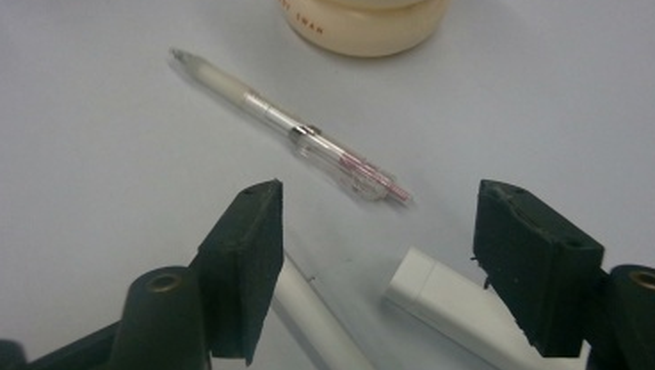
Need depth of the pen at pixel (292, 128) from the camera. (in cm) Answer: 18.8 cm or so.
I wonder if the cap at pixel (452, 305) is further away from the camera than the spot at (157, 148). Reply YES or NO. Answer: NO
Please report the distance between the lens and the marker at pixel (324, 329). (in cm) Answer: It's roughly 14.8 cm from the lens.
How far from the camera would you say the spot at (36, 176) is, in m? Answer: The camera is 0.180 m from the spot at (36, 176).
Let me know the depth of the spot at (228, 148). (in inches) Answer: Approximately 7.5 in.
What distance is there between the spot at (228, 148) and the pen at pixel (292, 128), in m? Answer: About 0.033 m.
